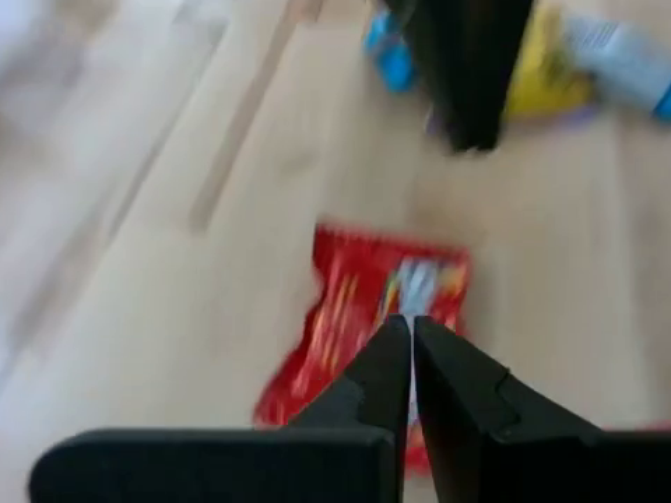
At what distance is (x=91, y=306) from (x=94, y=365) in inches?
1.06

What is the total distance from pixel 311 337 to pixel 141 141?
154 millimetres

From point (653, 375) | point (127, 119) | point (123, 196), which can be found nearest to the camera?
point (653, 375)

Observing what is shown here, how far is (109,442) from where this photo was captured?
1.42 inches

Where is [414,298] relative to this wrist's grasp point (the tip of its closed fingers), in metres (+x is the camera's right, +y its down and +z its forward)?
(0.010, -0.003, 0.052)

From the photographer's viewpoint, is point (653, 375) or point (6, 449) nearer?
point (653, 375)

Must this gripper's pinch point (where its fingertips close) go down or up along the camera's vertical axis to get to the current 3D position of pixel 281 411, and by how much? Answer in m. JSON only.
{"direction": "down", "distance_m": 0.035}

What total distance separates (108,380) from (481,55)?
0.559ft

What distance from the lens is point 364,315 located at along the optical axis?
159 millimetres

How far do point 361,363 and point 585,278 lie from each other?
12.8 cm

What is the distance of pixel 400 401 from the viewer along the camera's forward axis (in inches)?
2.54

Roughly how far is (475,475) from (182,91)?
0.257m

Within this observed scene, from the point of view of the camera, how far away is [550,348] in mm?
156

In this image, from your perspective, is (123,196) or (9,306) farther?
(123,196)

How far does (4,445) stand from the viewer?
17.1cm

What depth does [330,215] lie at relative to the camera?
0.202 meters

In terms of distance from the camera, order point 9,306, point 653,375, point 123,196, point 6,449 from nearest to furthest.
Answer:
1. point 653,375
2. point 6,449
3. point 9,306
4. point 123,196

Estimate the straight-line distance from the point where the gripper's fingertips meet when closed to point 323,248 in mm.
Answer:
73

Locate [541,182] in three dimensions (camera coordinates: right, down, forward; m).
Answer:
(0.091, -0.031, 0.193)

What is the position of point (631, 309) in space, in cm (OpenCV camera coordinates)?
(10.9, 2.1, 15.8)

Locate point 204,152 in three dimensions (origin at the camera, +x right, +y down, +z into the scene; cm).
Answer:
(-6.5, -5.0, 23.4)

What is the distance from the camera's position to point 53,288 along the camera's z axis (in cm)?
20.4

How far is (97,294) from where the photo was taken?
0.199m

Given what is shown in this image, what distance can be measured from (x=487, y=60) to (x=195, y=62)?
0.216 m

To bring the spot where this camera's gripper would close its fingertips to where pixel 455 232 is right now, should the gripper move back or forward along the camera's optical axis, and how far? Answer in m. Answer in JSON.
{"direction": "forward", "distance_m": 0.079}

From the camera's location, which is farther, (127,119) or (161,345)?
(127,119)

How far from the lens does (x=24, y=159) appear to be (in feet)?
0.825
